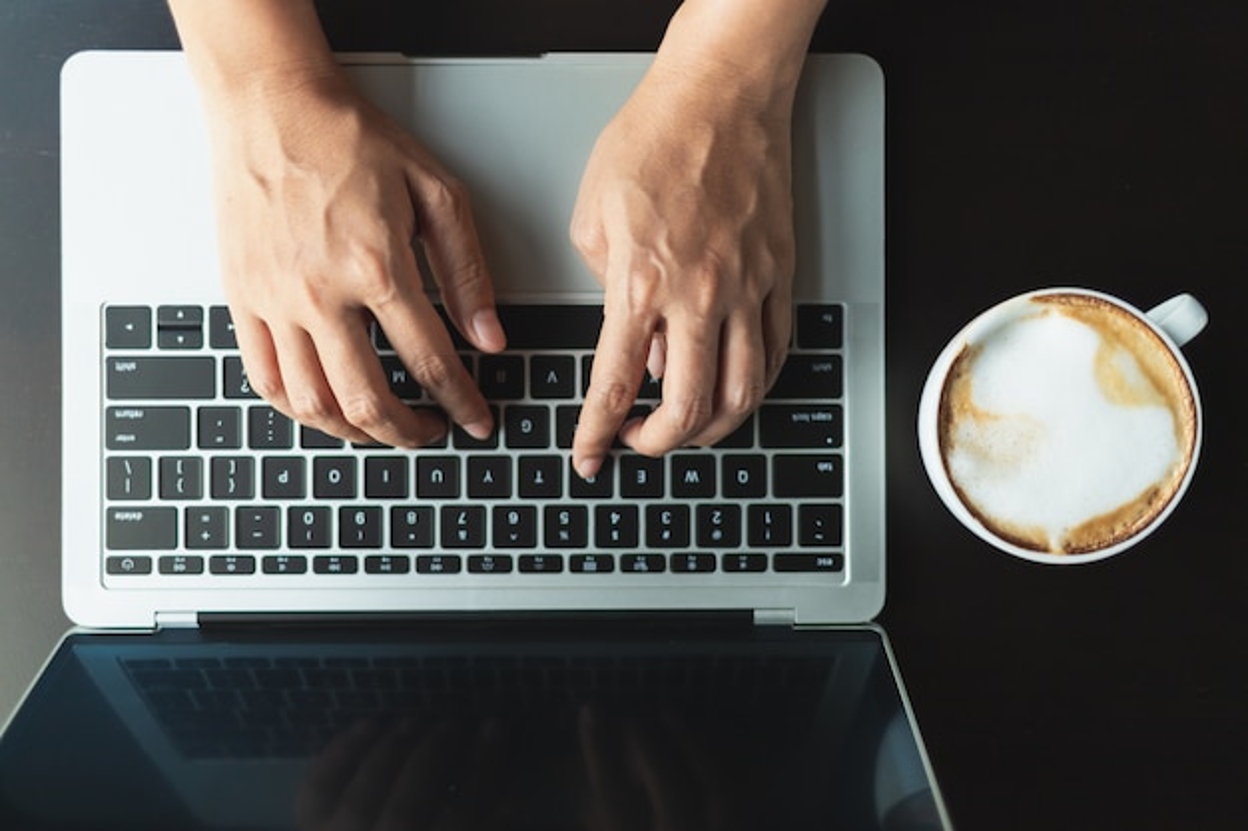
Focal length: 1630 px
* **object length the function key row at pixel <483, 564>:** 27 centimetres
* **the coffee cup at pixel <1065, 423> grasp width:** 10 centimetres
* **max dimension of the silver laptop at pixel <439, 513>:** 30 centimetres
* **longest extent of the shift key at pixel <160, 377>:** 4 centimetres
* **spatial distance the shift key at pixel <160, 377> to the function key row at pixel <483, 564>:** 14 centimetres
